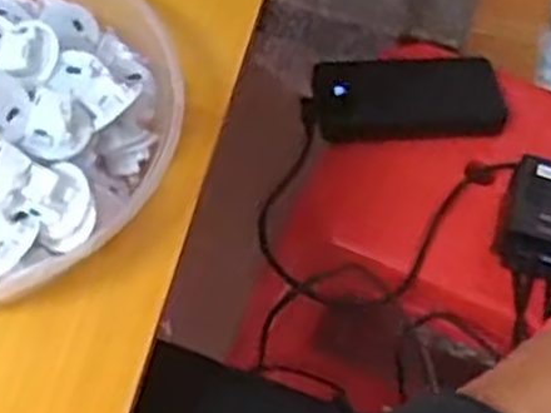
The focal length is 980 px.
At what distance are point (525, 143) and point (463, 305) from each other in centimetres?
20.2

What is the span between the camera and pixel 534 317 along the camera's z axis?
0.761 m

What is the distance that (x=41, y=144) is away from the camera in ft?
1.408

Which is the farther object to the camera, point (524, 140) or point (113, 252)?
point (524, 140)

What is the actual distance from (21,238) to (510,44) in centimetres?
81.4

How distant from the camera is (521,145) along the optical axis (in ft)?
2.923

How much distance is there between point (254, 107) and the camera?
1230mm

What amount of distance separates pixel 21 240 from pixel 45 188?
25mm

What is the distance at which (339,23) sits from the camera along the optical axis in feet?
3.999

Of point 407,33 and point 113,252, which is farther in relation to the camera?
point 407,33

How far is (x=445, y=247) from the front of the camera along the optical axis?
2.545ft

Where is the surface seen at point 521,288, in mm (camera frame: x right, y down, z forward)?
(190, 64, 769)

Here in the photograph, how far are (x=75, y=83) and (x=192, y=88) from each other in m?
0.082

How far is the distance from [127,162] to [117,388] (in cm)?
11.0

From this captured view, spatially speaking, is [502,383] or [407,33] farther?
[407,33]

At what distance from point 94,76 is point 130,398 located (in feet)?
0.482

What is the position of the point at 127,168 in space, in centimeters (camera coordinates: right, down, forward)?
(-7.2, -1.8, 47.1)

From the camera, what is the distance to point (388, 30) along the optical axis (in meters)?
1.224

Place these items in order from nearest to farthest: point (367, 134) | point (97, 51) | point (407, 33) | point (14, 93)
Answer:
1. point (14, 93)
2. point (97, 51)
3. point (367, 134)
4. point (407, 33)

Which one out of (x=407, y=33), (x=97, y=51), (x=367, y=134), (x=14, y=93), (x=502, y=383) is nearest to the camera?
(x=502, y=383)

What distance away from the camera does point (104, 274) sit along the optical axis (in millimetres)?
451

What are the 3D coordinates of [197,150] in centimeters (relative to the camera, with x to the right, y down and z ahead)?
(-4.1, -2.9, 50.7)

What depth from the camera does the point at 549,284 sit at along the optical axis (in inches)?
29.67
